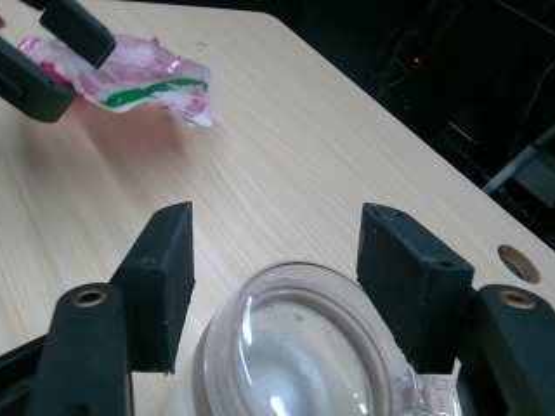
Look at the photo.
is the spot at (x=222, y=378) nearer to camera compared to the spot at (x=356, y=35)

Yes

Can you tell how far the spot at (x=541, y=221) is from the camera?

In this image, the depth of the spot at (x=541, y=221) is roughly 1037 millimetres.

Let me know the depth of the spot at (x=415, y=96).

From the look of it, the spot at (x=415, y=96) is 1921 millimetres from the camera.

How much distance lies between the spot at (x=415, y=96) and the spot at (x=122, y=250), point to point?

Measured in 3D, the distance from the spot at (x=415, y=96) to the spot at (x=122, y=250) is 1938 millimetres.

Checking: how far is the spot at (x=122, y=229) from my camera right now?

The spot at (x=122, y=229) has a depth from the camera of 254 millimetres.

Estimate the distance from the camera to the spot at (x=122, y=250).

The distance between the lens and the spot at (x=122, y=250) is 243 millimetres.

